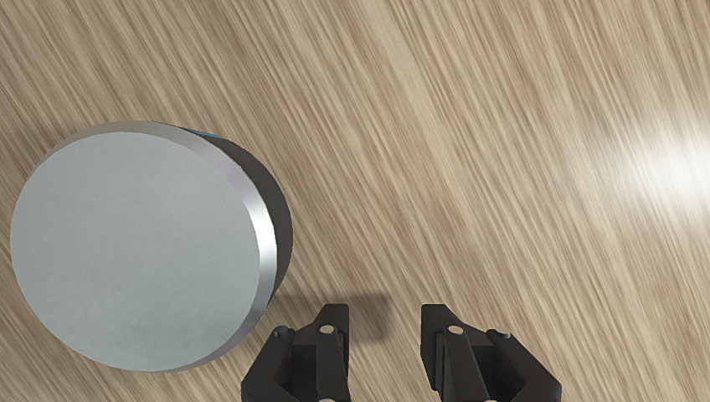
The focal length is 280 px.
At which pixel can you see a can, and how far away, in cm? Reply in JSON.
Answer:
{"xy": [150, 244], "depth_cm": 8.8}

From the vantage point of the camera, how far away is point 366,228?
0.124 m

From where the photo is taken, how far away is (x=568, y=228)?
0.125 metres

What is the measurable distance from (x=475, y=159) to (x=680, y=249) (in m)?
0.102

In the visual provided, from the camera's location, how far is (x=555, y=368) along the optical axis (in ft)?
0.438

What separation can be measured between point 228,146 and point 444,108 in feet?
0.280

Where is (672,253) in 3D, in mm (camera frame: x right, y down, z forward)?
(141, 23, 127)

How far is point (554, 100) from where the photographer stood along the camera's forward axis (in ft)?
0.386

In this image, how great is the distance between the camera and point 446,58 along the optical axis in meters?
0.115

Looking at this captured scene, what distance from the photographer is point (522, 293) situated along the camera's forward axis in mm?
128

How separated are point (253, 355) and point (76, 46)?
0.486 feet

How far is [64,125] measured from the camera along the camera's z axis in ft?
0.384

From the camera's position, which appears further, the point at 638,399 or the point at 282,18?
the point at 638,399

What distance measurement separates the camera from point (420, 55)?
0.115 metres

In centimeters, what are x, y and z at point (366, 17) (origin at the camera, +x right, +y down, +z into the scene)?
(0.4, -7.3, 11.3)

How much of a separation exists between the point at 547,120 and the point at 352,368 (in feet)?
0.455

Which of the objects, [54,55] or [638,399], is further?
[638,399]
